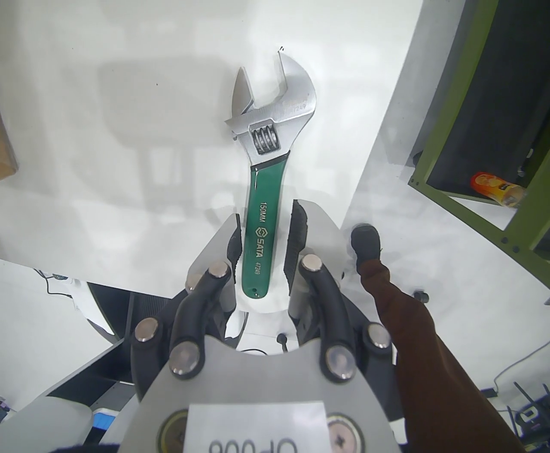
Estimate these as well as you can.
Q: Pixel <468, 373> — depth?
A: 124.0 cm
Q: Pixel <127, 92> nearer to the lens than pixel <355, 17>? True or false?
A: false
Q: Camera-to-pixel <211, 13> range?
A: 8.5 cm
Q: Give me the range from the camera to pixel <480, 98>.
A: 46.8 cm
Q: How long would a straight line from pixel <211, 13> to pixel <419, 172> be?
A: 67.0 cm
